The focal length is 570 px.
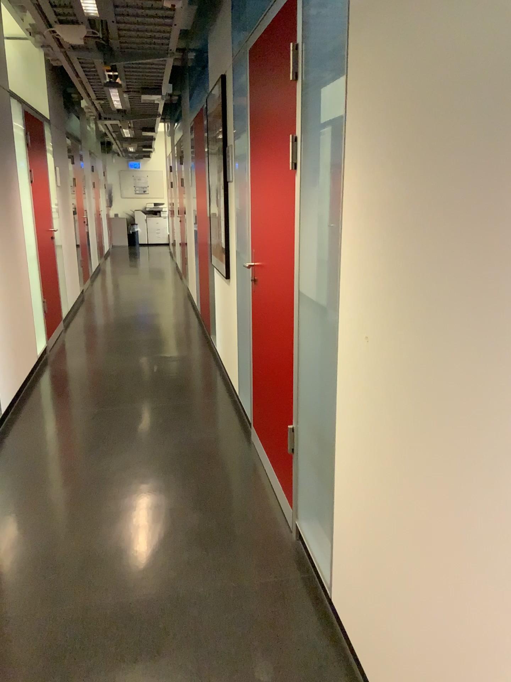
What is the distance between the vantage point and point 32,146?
4.64m

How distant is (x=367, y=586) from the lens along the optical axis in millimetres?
1553

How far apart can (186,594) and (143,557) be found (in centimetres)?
29

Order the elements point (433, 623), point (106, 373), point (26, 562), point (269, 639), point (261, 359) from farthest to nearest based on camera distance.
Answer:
1. point (106, 373)
2. point (261, 359)
3. point (26, 562)
4. point (269, 639)
5. point (433, 623)

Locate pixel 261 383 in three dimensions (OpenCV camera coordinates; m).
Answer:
(0.03, 0.26, 2.96)

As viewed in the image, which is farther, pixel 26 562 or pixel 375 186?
pixel 26 562

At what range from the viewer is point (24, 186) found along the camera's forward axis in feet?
14.0

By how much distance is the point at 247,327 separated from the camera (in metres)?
3.14

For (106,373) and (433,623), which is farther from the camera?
(106,373)

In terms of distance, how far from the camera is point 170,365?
4867 millimetres

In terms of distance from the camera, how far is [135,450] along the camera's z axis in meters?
3.24

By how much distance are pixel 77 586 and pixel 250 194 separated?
190cm

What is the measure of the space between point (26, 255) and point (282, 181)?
8.32ft

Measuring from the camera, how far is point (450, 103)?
1.02 m

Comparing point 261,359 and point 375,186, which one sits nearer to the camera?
point 375,186

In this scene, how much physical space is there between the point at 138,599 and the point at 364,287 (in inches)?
55.4

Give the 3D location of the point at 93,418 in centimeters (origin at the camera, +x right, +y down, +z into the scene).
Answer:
(-105, 55, 369)

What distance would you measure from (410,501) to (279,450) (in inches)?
58.8

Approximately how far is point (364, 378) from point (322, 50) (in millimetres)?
1035

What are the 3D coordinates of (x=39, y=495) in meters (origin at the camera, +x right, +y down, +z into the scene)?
(-1.04, 0.79, 2.75)

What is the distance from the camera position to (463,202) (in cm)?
99

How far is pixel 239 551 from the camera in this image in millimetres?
2322

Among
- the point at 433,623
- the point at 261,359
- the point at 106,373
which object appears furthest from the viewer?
the point at 106,373
